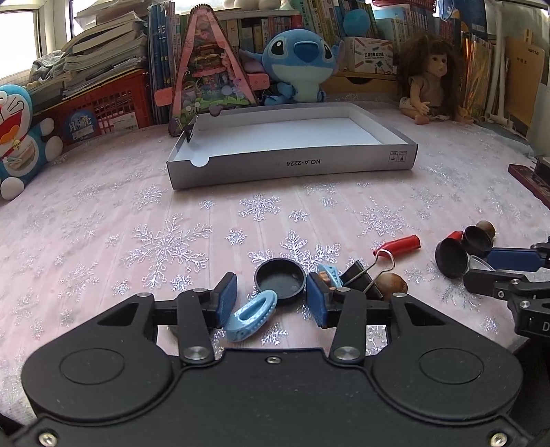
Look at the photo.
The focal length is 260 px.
What's the grasp width for the small light-blue plastic clip located at column 249, row 318 in centimetres?
1.6
Report the depth value at the white shallow box. Give it in centimetres.
37.6
What's the distance to the small light-blue plastic clip located at column 249, row 318 from the camera position in centimetres?
13.6
